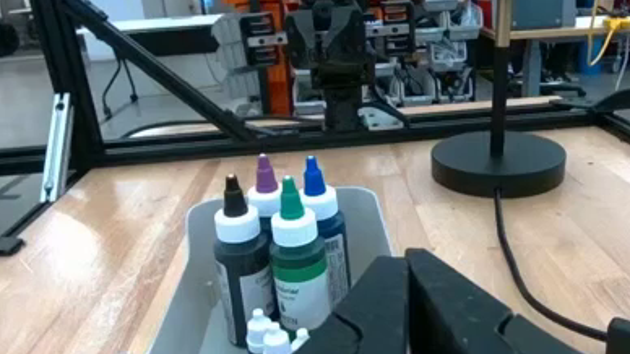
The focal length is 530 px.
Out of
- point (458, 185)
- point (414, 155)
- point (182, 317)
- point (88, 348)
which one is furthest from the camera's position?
point (414, 155)

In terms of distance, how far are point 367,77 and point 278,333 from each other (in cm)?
48.3

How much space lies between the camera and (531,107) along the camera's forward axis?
0.776 metres

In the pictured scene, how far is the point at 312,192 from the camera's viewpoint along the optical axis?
34.2cm

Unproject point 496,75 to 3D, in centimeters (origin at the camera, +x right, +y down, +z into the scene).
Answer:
(20.0, -11.1, 56.5)

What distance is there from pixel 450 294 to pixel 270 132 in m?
0.689

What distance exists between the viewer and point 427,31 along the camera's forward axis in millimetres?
2160

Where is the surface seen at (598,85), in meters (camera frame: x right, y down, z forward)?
(1.842, -0.596, 3.281)

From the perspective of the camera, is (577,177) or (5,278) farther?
(577,177)

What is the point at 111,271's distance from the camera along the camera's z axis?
48.4 cm

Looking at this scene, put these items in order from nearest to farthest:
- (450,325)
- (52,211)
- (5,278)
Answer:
(450,325)
(5,278)
(52,211)

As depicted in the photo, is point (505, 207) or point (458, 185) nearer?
point (505, 207)

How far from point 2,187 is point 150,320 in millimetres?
3208

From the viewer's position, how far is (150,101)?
143.26 inches

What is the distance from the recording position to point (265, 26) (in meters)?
0.597

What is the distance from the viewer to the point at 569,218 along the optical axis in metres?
0.487

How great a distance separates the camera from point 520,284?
15.40 inches

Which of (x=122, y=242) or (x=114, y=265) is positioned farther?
(x=122, y=242)

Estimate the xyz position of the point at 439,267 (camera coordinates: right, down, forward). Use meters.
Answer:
(0.022, 0.016, 0.091)

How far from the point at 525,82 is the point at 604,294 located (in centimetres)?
236.3

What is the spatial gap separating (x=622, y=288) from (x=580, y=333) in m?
0.079

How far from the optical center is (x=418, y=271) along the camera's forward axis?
0.090m

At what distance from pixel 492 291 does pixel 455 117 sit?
0.423 m
